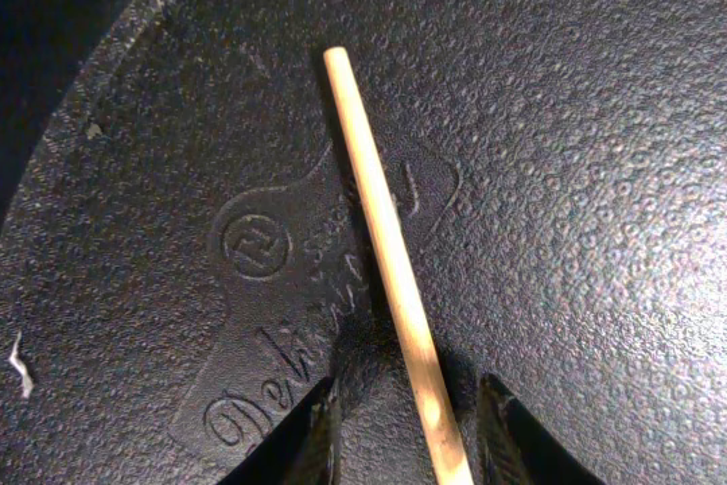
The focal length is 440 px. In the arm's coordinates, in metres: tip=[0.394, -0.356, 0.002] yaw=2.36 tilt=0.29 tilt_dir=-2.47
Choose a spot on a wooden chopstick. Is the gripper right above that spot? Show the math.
Wooden chopstick: at (378, 222)
Where the gripper would land: (408, 398)
Error right in the image ≈ -0.006 m
Error up in the image ≈ 0.039 m
Image right, in the arm's axes = (cos(yaw), sin(yaw)) = (cos(2.36), sin(2.36)) = (-0.710, 0.704)
Image up, in the arm's axes = (-sin(yaw), cos(yaw)) = (-0.704, -0.710)
Move = error right × image right + error up × image up = -0.006 × (-0.710, 0.704) + 0.039 × (-0.704, -0.710) = (-0.023, -0.032) m
New position = tip + move = (0.394, -0.356) + (-0.023, -0.032) = (0.371, -0.388) m
Distance to move = √((-0.023)² + (-0.032)²) = 0.039 m
Lined up (within 0.02 m)? 0.039 ≥ 0.02, so no
